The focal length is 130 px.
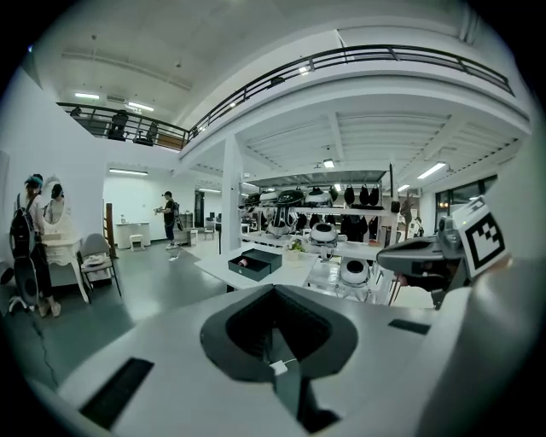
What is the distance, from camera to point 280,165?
148.68 inches

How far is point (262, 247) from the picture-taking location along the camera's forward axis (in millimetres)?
1288

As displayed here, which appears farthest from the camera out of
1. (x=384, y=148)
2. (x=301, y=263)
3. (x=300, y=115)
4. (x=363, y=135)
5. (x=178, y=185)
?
(x=178, y=185)

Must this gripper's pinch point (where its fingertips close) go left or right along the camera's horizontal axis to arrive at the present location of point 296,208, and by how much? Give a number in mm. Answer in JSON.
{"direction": "right", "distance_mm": 261}

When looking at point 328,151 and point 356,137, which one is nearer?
point 356,137

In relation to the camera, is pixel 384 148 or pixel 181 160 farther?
pixel 181 160

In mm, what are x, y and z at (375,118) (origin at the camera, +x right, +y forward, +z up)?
(1578, 1349, 1547)

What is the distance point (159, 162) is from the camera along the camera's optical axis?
9.203 ft

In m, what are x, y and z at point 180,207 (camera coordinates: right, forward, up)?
(-3.574, 4.389, 0.441)

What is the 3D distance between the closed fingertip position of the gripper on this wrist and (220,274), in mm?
715

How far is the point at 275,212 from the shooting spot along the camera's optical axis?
157.5 cm

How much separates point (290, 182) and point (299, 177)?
32.5cm

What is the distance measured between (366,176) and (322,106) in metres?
0.986

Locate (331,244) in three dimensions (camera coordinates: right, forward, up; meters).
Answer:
(0.642, 1.322, -0.277)

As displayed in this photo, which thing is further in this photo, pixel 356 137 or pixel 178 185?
pixel 178 185

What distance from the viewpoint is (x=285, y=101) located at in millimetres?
1330

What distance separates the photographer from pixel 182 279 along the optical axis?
1.791 meters

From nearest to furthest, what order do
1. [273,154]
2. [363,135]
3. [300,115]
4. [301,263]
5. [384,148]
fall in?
[301,263] → [300,115] → [363,135] → [384,148] → [273,154]

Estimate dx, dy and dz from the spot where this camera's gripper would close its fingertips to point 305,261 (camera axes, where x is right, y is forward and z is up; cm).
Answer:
(24.1, 81.5, -26.6)

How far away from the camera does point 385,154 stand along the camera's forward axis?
2.273 metres

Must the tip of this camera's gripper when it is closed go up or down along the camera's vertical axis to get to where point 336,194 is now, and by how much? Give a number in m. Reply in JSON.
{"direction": "up", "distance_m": 0.410}

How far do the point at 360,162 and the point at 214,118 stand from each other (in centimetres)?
387.9

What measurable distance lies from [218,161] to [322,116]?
3.066 meters

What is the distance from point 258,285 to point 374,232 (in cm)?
170.1

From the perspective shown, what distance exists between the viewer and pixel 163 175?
12.115 ft

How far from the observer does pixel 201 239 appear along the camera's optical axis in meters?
5.559

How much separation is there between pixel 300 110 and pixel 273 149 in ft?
5.280
